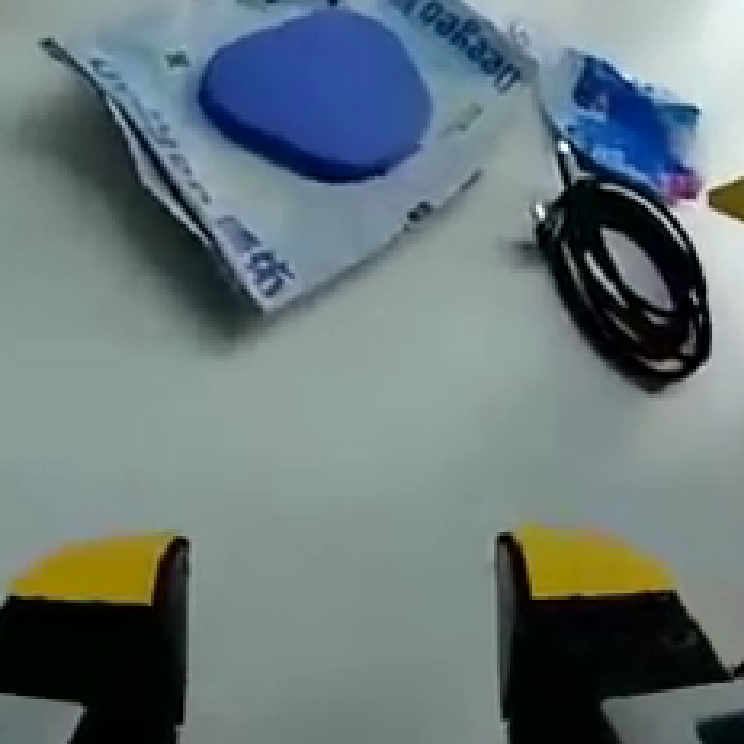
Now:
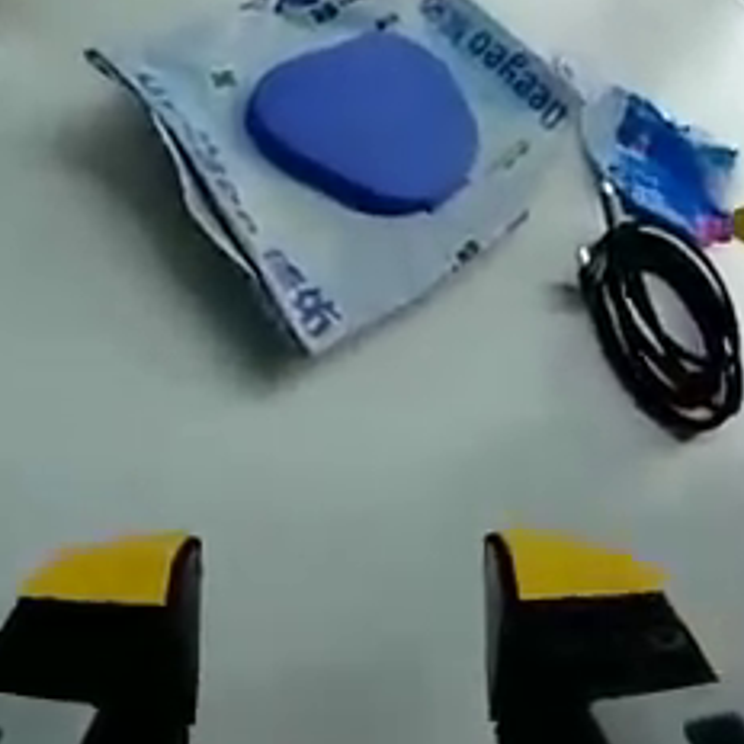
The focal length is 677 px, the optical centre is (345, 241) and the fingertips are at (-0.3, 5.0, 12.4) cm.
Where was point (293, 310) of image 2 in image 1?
[247, 272]
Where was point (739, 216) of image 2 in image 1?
[718, 190]
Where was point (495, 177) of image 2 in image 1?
[448, 141]
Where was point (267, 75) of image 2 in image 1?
[219, 54]
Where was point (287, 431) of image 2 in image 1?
[252, 392]
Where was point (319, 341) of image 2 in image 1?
[273, 300]
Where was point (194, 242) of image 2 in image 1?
[152, 214]
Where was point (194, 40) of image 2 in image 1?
[146, 24]
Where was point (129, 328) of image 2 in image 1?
[98, 310]
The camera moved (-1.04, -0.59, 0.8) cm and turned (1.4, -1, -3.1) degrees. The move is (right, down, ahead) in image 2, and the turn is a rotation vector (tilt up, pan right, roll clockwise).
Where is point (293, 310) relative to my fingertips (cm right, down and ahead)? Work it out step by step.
In image 1: (247, 272)
Lens distortion: small
Corrected for the turn = (247, 272) rotated by (-1.4, 1, 3.1) degrees = (257, 283)
Shift in x = 257 - 293 = -36 px
Pixels from centre = 257 - 345 = -88 px
Depth = (focal length × move right - pixels from centre × move ahead) / shift = (677 × (-1.04) - (-88) × 0.8) / (-36) = (-704.08 - (-70.4)) / (-36) = -633.68 / (-36) = 17.6 cm
Right of the camera = (x - centre x) × depth / focal length = (293 - 345) × 17.6 / 677 = -1.4 cm
Down from the camera = (y - centre y) × depth / focal length = (310 - 241) × 17.6 / 677 = 1.8 cm
Offset = (right, down, depth) - fingertips = (-1.4, 1.8, 17.6) - (-0.3, 5.0, 12.4) = (-1.1, -3.2, 5.2) cm
Between the fingers? no
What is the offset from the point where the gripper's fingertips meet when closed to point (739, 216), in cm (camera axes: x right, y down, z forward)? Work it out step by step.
In image 1: (718, 190)
Lens distortion: too large to triangulate
Estimated depth ≈ 25.2 cm
Right of the camera ≈ 16.6 cm
Down from the camera ≈ -1.1 cm
Offset = (right, down, depth) - fingertips = (16.6, -1.1, 25.2) - (-0.3, 5.0, 12.4) = (16.9, -6.1, 12.8) cm
Between the fingers? no
